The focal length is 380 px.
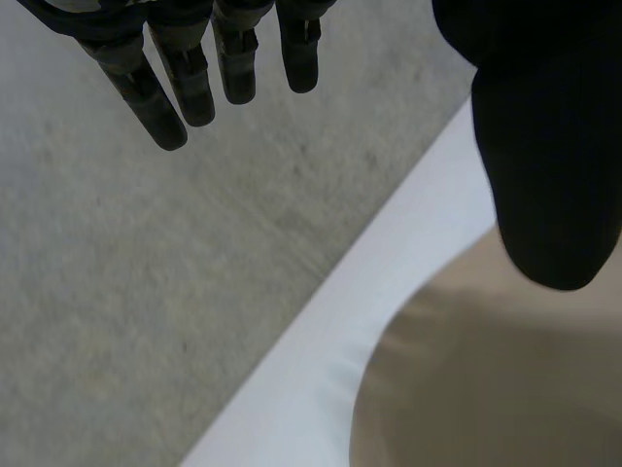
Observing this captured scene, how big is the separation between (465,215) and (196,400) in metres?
0.432

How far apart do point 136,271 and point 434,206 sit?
40.8 cm

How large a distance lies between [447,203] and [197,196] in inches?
13.65

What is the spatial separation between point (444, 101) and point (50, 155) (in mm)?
662

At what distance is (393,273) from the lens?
0.433 m

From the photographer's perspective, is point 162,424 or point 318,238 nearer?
point 162,424

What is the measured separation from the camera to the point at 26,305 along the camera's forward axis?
0.477 m

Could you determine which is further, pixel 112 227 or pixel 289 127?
pixel 289 127

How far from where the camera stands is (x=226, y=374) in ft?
1.811

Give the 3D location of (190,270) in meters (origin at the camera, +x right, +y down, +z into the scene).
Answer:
(-0.174, 0.049, 0.548)

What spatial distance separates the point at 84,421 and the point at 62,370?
7.3 cm

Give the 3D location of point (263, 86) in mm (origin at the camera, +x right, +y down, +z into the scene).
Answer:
(-77, -241, 609)

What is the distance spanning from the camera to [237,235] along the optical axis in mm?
575

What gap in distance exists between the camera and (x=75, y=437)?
0.484m

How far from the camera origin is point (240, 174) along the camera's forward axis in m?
0.584

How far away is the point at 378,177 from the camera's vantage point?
0.666 meters

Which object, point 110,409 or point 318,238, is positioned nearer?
point 110,409

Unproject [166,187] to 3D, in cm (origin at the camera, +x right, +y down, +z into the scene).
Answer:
(-20.8, -7.1, 54.6)

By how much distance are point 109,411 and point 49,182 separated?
31.1 cm

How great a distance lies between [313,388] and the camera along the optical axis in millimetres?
386

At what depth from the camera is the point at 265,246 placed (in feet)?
1.931
